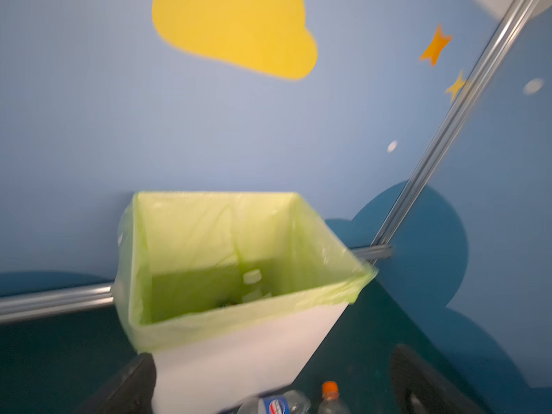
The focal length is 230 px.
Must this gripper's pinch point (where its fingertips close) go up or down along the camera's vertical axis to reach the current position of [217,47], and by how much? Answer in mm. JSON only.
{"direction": "up", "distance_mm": 265}

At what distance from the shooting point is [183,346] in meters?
0.215

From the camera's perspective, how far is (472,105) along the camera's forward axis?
0.609m

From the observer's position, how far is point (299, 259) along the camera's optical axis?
424 millimetres

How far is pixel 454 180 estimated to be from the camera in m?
0.648

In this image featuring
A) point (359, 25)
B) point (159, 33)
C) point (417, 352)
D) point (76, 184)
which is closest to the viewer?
point (159, 33)

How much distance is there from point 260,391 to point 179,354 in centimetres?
26.1

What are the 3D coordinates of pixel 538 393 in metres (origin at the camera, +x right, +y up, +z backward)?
(0.592, -0.391, -0.508)

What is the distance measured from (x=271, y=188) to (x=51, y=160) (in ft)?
1.201

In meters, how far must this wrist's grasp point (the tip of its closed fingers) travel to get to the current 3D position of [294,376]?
0.424

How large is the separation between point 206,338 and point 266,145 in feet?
1.101

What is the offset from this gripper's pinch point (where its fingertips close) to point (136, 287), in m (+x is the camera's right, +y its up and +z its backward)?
(-0.132, -0.016, -0.126)

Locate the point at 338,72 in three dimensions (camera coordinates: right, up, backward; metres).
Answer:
(0.113, 0.224, -0.441)

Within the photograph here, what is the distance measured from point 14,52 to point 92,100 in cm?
7.4

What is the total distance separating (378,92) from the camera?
503 millimetres

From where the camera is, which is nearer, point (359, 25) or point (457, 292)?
point (359, 25)

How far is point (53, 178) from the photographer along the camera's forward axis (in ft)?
1.116

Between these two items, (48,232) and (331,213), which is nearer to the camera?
(48,232)

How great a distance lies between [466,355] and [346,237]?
430 millimetres

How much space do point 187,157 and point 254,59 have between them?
181 mm

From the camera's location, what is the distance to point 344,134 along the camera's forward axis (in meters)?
0.525

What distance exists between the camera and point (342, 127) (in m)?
0.512

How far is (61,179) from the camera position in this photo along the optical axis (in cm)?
34.4

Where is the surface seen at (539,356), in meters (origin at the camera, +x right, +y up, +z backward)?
(0.588, -0.310, -0.510)

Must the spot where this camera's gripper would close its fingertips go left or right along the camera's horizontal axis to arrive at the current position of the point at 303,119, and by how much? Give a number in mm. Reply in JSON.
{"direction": "right", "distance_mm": 55}

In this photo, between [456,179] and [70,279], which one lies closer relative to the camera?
[70,279]

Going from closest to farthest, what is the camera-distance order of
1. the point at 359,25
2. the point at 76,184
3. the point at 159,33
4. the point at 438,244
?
the point at 159,33
the point at 76,184
the point at 359,25
the point at 438,244
